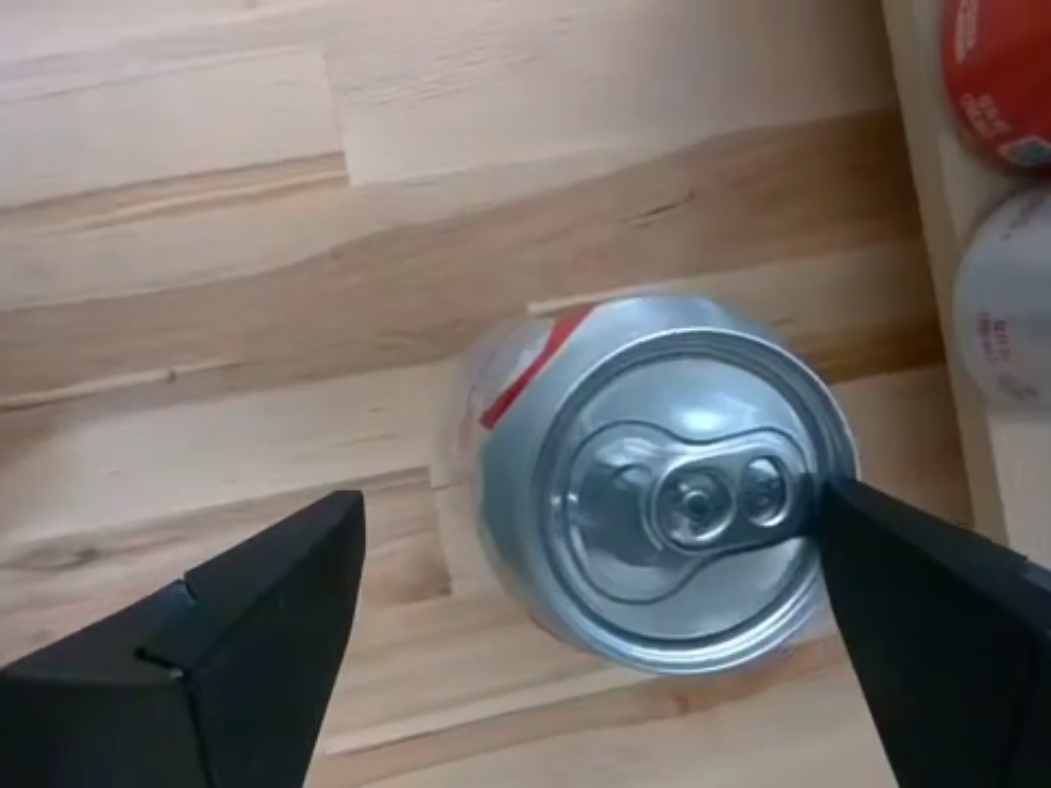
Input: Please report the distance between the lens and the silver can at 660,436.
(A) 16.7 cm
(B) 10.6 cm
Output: B
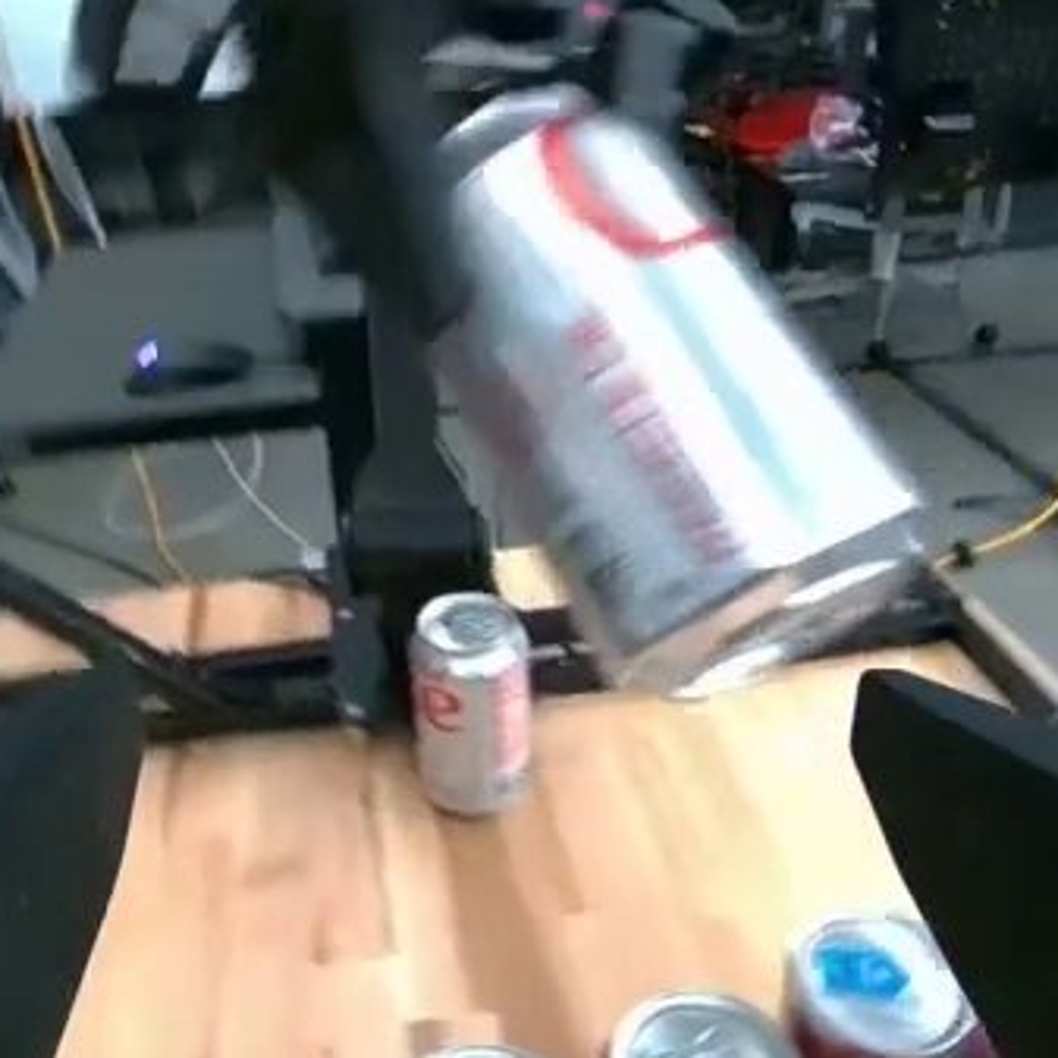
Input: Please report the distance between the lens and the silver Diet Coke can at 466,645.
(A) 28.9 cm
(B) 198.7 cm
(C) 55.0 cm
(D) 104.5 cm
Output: C
